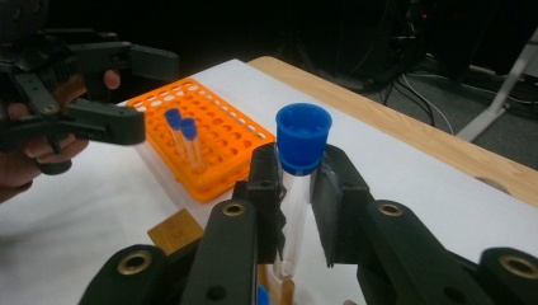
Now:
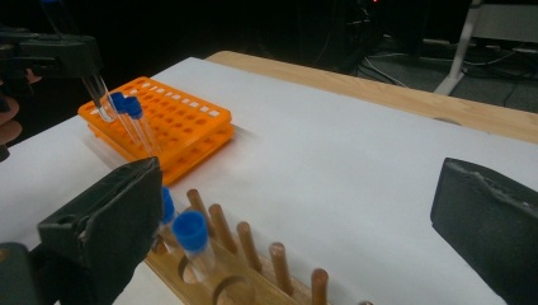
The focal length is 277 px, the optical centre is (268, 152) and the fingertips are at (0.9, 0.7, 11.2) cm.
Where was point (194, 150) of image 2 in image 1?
[237, 172]
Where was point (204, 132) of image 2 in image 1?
[249, 155]
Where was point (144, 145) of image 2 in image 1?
[190, 160]
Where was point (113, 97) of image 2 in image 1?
[169, 115]
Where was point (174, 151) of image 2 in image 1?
[219, 172]
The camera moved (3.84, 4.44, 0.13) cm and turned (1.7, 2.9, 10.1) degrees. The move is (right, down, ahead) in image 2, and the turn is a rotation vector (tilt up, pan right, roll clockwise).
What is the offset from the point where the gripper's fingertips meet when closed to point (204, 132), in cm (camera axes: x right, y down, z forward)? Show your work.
In image 1: (249, 155)
Lens distortion: small
Corrected for the turn = (249, 155) rotated by (-1.7, -2.9, -10.1) degrees = (236, 168)
Parallax in y = 168 − 132 = 36 px
Pixels from centre = 168 − 152 = 16 px
Depth = (focal length × move down − pixels from centre × move ahead) / parallax = (277 × 4.44 − 16 × 0.13) / 36 = (1229.88 − 2.08) / 36 = 1227.8 / 36 = 34.1 cm
Right of the camera = (x − centre x) × depth / focal length = (204 − 268) × 34.1 / 277 = -7.9 cm
Down from the camera = (y − centre y) × depth / focal length = (132 − 152) × 34.1 / 277 = -2.5 cm
Offset = (right, down, depth) − fingertips = (-7.9, -2.5, 34.1) − (0.9, 0.7, 11.2) = (-8.8, -3.2, 22.9) cm
Between the fingers? no
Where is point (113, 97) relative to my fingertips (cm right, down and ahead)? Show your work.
In image 1: (169, 115)
Lens distortion: small
Corrected for the turn = (169, 115) rotated by (-1.7, -2.9, -10.1) degrees = (149, 142)
Parallax in y = 142 − 97 = 45 px
Pixels from centre = 142 − 152 = -10 px
Depth = (focal length × move down − pixels from centre × move ahead) / parallax = (277 × 4.44 − (-10) × 0.13) / 45 = (1229.88 − (-1.3)) / 45 = 1231.18 / 45 = 27.4 cm
Right of the camera = (x − centre x) × depth / focal length = (113 − 268) × 27.4 / 277 = -15.3 cm
Down from the camera = (y − centre y) × depth / focal length = (97 − 152) × 27.4 / 277 = -5.4 cm
Offset = (right, down, depth) − fingertips = (-15.3, -5.4, 27.4) − (0.9, 0.7, 11.2) = (-16.2, -6.1, 16.2) cm
Between the fingers? no
